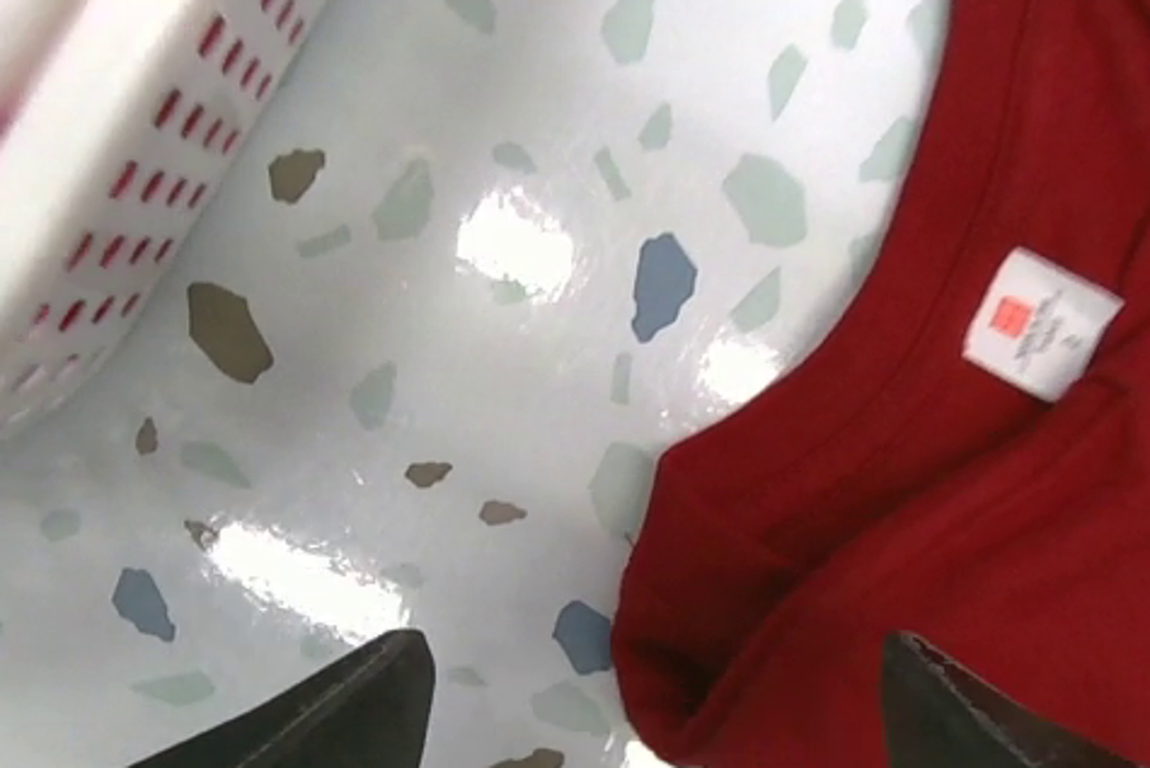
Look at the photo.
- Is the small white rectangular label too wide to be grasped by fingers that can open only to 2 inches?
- no
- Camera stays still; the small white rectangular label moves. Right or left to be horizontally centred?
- left
